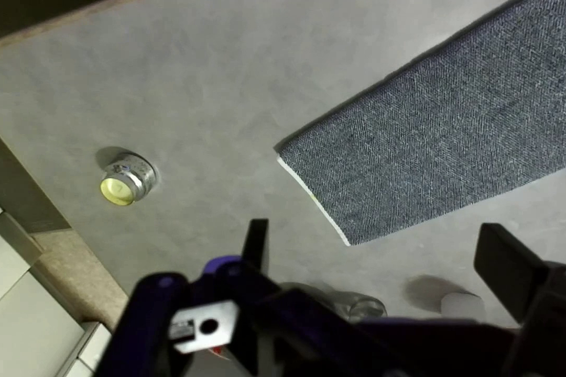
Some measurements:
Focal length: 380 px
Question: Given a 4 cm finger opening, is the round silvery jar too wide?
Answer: Yes.

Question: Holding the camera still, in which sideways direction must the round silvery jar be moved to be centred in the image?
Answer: Right.

